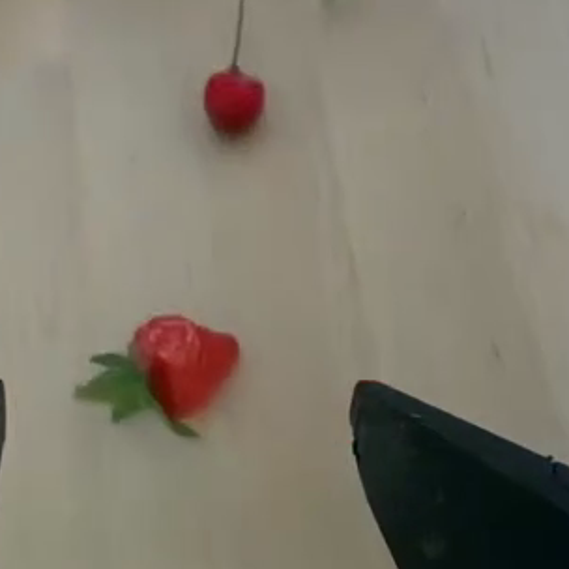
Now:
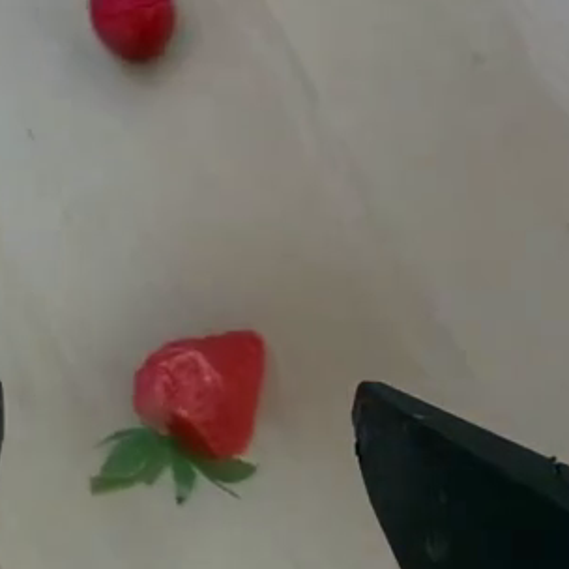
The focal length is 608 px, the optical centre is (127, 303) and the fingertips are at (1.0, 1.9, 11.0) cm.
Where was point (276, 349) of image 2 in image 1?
[248, 355]
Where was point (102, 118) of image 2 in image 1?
[186, 163]
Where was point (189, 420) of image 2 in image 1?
[166, 362]
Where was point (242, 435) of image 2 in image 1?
[199, 404]
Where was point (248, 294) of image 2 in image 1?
[240, 309]
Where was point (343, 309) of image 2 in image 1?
[307, 346]
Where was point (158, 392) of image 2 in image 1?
[150, 338]
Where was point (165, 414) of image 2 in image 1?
[149, 352]
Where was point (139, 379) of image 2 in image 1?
[140, 328]
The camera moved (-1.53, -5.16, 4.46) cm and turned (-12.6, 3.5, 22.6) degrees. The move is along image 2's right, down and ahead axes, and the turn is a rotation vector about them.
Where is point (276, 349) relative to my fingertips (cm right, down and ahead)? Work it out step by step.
Match in image 1: (248, 355)
Lens distortion: small
Corrected for the turn = (248, 355) rotated by (12.6, -3.5, -22.6) degrees = (196, 181)
Parallax in y = 181 − 349 = -168 px
Pixels from centre = 181 − 303 = -122 px
Depth = (focal length × move down − pixels from centre × move ahead) / parallax = (608 × (-5.16) − (-122) × 4.46) / (-168) = (-3137.28 − (-544.12)) / (-168) = -2593.16 / (-168) = 15.4 cm
Right of the camera = (x − centre x) × depth / focal length = (276 − 127) × 15.4 / 608 = 3.8 cm
Down from the camera = (y − centre y) × depth / focal length = (349 − 303) × 15.4 / 608 = 1.2 cm
From the fingertips = (right, down, depth) − fingertips = (3.8, 1.2, 15.4) − (1.0, 1.9, 11.0) = (2.8, -0.7, 4.4) cm
Is that point where the fingertips would close? no
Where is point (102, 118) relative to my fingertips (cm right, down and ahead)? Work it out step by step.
Match in image 1: (186, 163)
Lens distortion: small
Corrected for the turn = (186, 163) rotated by (12.6, -3.5, -22.6) degrees = (62, 10)
Parallax in y = 10 − 118 = -108 px
Pixels from centre = 10 − 303 = -293 px
Depth = (focal length × move down − pixels from centre × move ahead) / parallax = (608 × (-5.16) − (-293) × 4.46) / (-108) = (-3137.28 − (-1306.78)) / (-108) = -1830.5 / (-108) = 16.9 cm
Right of the camera = (x − centre x) × depth / focal length = (102 − 127) × 16.9 / 608 = -0.7 cm
Down from the camera = (y − centre y) × depth / focal length = (118 − 303) × 16.9 / 608 = -5.1 cm
From the fingertips = (right, down, depth) − fingertips = (-0.7, -5.1, 16.9) − (1.0, 1.9, 11.0) = (-1.7, -7.0, 5.9) cm
Is that point where the fingertips would close? no
